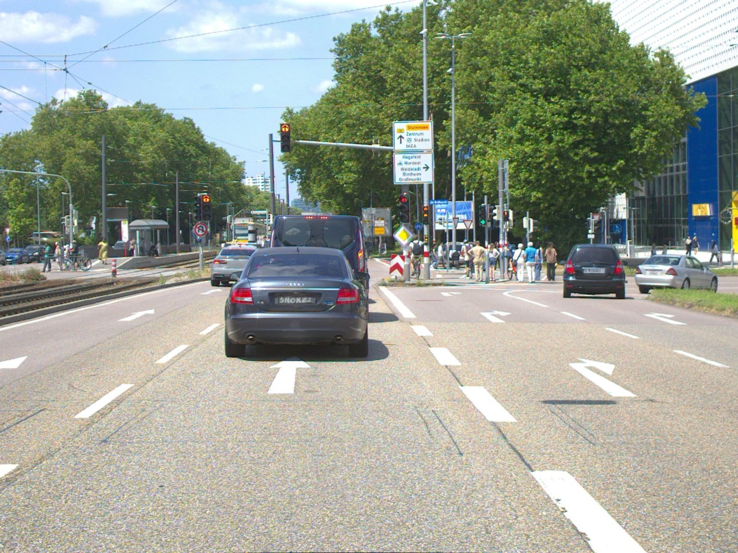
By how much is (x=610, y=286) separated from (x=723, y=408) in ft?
98.3

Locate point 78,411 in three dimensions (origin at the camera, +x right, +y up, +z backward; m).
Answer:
(-2.56, -1.18, -13.88)

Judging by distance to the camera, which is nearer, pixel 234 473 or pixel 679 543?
pixel 679 543

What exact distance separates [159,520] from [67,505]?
773 mm

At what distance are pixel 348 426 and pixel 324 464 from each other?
226 centimetres

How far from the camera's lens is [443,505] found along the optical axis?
9.11m

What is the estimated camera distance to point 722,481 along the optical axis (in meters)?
10.1

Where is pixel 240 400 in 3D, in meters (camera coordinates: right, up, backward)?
(-1.22, -1.16, -14.98)

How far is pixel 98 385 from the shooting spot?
53.8ft

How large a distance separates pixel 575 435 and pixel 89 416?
412cm

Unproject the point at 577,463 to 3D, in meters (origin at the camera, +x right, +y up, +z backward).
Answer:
(1.42, -1.26, -10.77)

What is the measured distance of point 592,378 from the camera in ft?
57.9

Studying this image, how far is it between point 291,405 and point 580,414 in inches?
104

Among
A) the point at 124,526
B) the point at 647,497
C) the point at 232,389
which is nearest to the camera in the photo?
the point at 124,526

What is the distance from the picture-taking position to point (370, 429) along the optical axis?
507 inches

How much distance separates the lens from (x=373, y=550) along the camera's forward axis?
772 cm

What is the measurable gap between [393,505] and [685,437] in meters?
4.15

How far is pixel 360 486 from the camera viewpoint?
9.78 metres

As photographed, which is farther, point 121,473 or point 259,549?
point 121,473

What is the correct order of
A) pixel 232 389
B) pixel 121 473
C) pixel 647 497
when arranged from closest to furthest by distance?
pixel 647 497 → pixel 121 473 → pixel 232 389

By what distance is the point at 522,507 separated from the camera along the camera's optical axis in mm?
8984

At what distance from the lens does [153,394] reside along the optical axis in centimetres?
1537

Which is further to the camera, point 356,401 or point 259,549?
point 356,401
